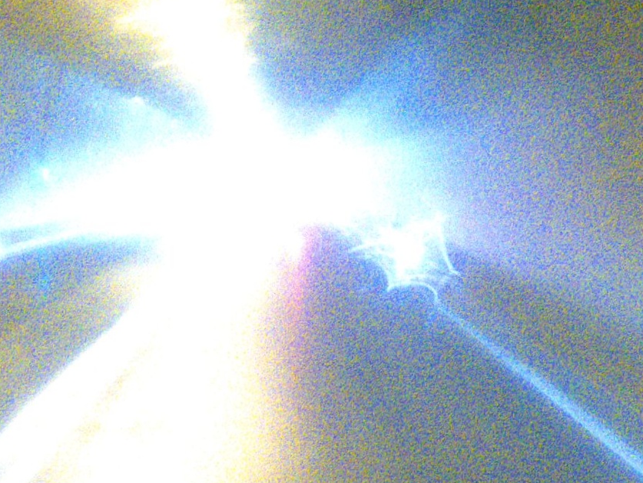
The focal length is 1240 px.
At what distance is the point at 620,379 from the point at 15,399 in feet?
13.4

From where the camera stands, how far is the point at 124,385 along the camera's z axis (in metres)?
9.45

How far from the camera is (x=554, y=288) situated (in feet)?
49.1

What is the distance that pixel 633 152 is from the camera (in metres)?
13.0

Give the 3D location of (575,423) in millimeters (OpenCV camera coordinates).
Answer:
(1712, 1162, 8458)

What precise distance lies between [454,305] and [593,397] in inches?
246

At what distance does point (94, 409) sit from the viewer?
28.1 ft

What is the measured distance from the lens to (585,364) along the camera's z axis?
901 cm

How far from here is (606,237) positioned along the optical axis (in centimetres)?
1391

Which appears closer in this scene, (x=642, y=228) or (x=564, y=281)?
(x=642, y=228)

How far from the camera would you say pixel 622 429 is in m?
7.63

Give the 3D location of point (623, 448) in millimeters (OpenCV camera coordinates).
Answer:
(1781, 1157, 7410)

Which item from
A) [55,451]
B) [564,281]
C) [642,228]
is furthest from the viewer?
[564,281]

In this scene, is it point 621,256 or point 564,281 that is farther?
point 564,281

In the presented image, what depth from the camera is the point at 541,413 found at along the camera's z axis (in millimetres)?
8209

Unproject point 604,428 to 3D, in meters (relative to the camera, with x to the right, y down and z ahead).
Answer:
(1.75, 1.11, 7.79)

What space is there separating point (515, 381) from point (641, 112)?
4011 millimetres

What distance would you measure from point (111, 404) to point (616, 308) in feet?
19.6

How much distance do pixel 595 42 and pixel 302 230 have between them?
903 inches

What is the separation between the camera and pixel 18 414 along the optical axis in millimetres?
7714

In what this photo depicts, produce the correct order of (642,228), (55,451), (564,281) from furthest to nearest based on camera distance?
(564,281) → (642,228) → (55,451)

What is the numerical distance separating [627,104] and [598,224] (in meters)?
1.37
